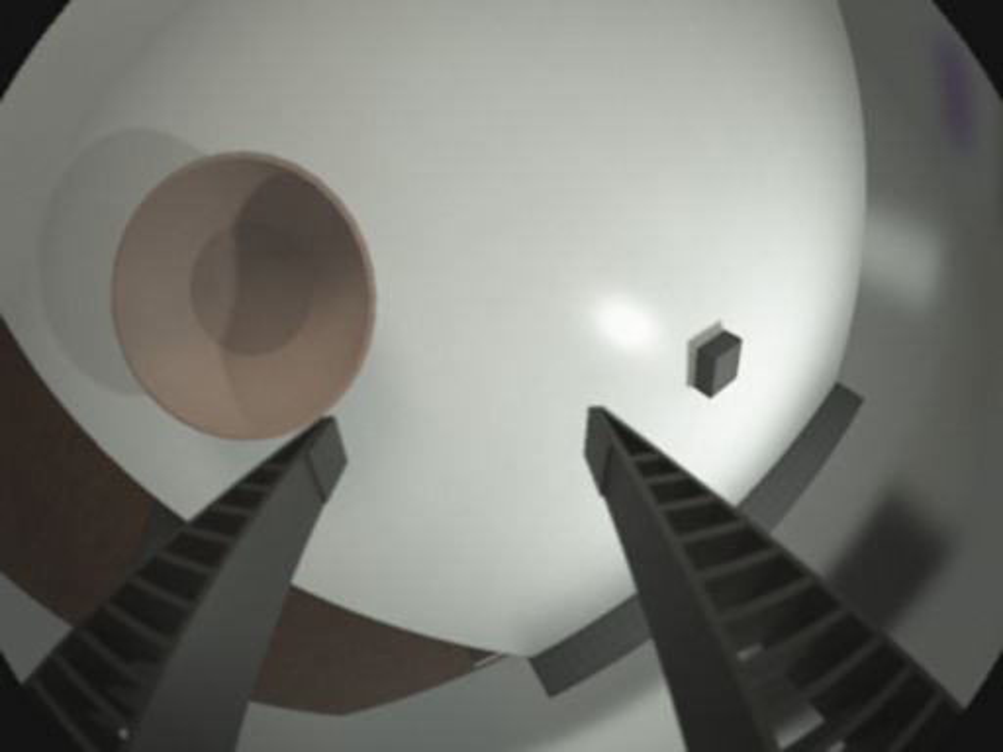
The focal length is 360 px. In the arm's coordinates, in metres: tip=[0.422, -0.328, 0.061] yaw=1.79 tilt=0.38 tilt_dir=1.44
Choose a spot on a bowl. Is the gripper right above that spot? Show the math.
Bowl: at (243, 296)
Where the gripper would land: (399, 311)
Error right in the image ≈ -0.083 m
Error up in the image ≈ 0.029 m
Image right, in the arm's axes = (cos(yaw), sin(yaw)) = (cos(1.79), sin(1.79)) = (-0.217, 0.976)
Image up, in the arm's axes = (-sin(yaw), cos(yaw)) = (-0.976, -0.217)
Move = error right * image right + error up * image up = -0.083 * (-0.217, 0.976) + 0.029 * (-0.976, -0.217) = (-0.010, -0.087) m
New position = tip + move = (0.422, -0.328) + (-0.010, -0.087) = (0.412, -0.415) m
Length of the move = sqrt((-0.010)^2 + (-0.087)^2) = 0.088 m
Lined up (within 0.02 m)? 0.088 >= 0.02, so no
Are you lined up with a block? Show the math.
Block: at (717, 363)
Where the gripper would land: (399, 311)
Error right in the image ≈ 0.275 m
Error up in the image ≈ -0.082 m
Image right, in the arm's axes = (cos(yaw), sin(yaw)) = (cos(1.79), sin(1.79)) = (-0.217, 0.976)
Image up, in the arm's axes = (-sin(yaw), cos(yaw)) = (-0.976, -0.217)
Move = error right * image right + error up * image up = 0.275 * (-0.217, 0.976) + (-0.082) * (-0.976, -0.217) = (0.020, 0.286) m
New position = tip + move = (0.422, -0.328) + (0.020, 0.286) = (0.442, -0.042) m
Length of the move = sqrt(0.020^2 + 0.286^2) = 0.287 m
Lined up (within 0.02 m)? 0.287 >= 0.02, so no
